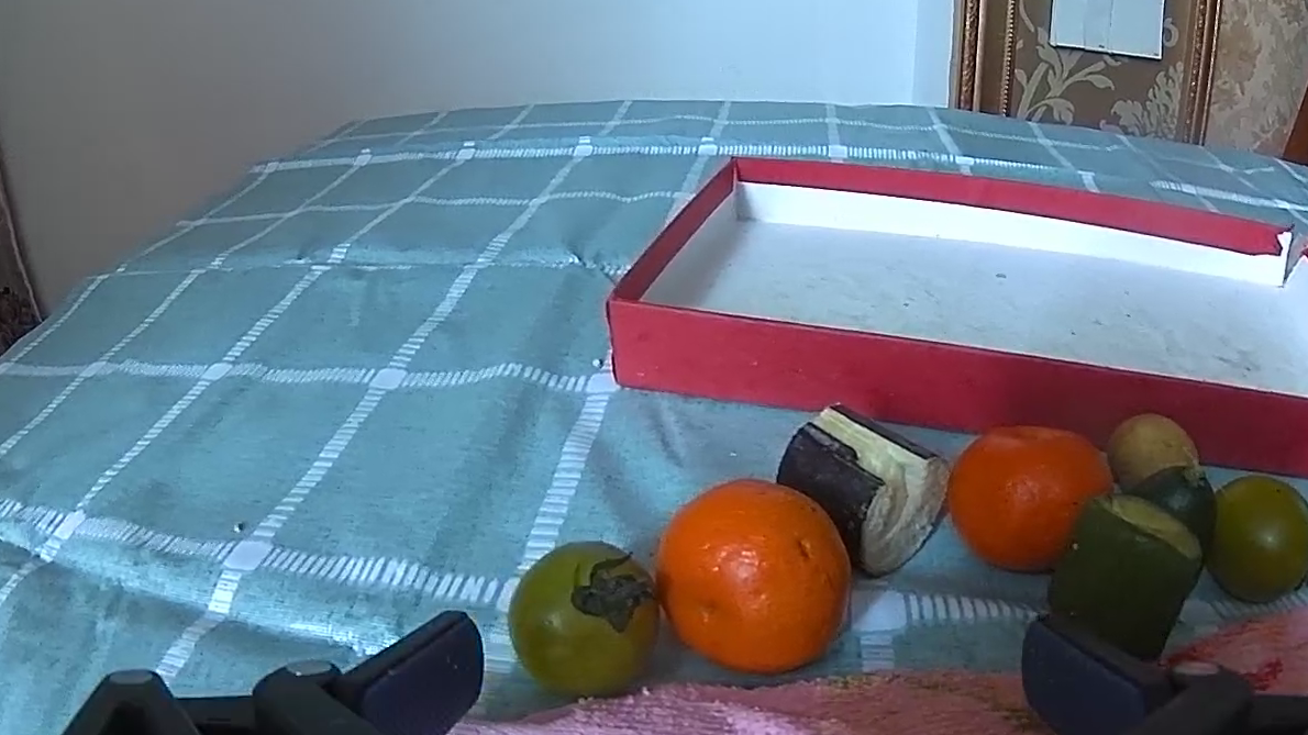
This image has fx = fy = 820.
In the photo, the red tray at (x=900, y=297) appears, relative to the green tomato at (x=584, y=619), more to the right.
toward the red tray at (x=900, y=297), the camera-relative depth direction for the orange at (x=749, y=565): farther
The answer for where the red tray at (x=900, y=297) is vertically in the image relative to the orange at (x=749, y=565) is up.
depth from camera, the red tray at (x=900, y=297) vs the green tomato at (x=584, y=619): farther
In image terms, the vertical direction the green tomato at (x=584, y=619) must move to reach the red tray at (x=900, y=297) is up.
